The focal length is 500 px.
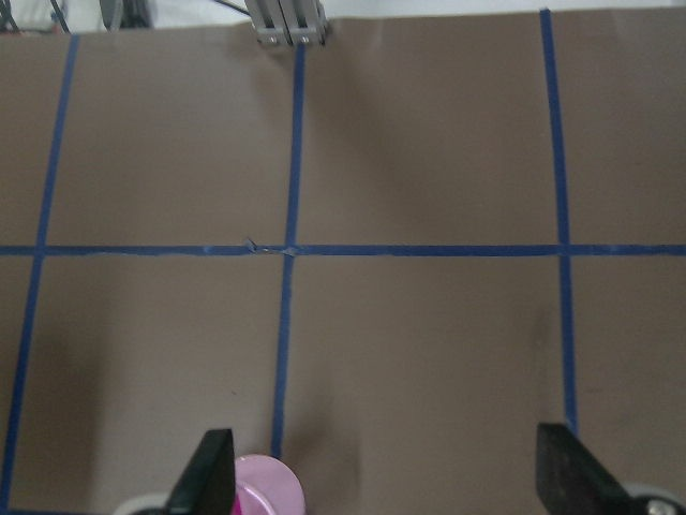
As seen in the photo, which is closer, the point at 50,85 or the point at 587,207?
the point at 587,207

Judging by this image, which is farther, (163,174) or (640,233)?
(163,174)

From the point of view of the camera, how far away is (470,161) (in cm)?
46.0

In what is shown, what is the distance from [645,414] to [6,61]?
70.5 centimetres

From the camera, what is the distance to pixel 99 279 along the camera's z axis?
47.2 centimetres

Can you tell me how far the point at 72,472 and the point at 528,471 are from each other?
393 mm

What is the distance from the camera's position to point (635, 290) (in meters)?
0.42

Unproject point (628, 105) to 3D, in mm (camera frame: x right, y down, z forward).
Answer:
(260, -139, 456)

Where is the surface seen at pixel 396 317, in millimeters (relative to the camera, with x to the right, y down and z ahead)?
(45, 52, 439)

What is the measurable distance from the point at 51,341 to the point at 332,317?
0.27 metres

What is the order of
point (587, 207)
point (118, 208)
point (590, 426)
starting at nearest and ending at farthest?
point (590, 426) < point (587, 207) < point (118, 208)

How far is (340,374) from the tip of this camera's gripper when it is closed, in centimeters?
27.8

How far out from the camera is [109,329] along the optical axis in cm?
46.1

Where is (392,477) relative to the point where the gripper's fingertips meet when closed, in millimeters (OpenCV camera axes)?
(28, 125, 254)

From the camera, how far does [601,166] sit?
447mm

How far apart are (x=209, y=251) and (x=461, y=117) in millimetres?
268

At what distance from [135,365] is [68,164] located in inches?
8.46

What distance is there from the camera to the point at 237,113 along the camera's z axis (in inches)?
19.34

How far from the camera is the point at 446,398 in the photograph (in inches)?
16.61

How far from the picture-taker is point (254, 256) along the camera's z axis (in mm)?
461

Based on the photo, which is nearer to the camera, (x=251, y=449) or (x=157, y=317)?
(x=251, y=449)

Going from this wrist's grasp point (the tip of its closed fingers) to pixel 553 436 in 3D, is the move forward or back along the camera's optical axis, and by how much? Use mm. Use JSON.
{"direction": "back", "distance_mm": 25}

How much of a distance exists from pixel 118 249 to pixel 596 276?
0.44 metres

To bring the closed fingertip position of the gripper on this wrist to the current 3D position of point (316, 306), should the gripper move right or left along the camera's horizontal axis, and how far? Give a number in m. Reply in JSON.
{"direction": "left", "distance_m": 0.037}

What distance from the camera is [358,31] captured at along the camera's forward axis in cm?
49.6

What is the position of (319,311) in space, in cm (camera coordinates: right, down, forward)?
(-2.3, 4.8, 44.6)

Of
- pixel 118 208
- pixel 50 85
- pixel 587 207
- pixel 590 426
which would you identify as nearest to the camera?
pixel 590 426
